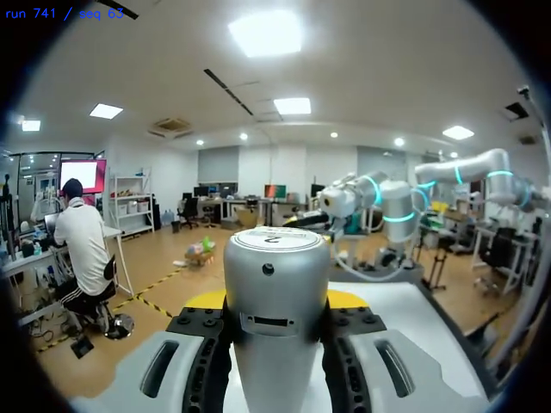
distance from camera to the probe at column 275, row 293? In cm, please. 7
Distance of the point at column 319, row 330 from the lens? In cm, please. 8
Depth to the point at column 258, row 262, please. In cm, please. 7
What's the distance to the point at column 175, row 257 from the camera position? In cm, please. 259
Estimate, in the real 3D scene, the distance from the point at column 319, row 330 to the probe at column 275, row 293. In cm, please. 4
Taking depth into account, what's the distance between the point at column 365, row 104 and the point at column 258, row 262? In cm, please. 341
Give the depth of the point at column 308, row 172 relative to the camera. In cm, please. 486
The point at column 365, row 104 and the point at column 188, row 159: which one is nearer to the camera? point at column 365, row 104
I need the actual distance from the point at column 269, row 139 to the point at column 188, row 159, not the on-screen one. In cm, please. 280
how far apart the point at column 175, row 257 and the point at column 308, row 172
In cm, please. 385
